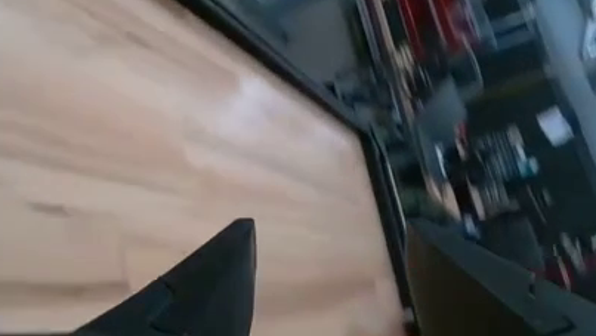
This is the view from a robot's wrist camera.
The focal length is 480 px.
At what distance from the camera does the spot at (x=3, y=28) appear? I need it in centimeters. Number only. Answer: 24.9
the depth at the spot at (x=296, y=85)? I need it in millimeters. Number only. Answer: 622
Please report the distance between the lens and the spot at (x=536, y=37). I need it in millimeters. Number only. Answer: 4249
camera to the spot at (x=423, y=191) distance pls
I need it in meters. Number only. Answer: 2.085
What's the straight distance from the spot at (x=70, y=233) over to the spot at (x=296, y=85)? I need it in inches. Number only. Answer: 16.4
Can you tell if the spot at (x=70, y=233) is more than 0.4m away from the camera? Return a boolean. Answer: false
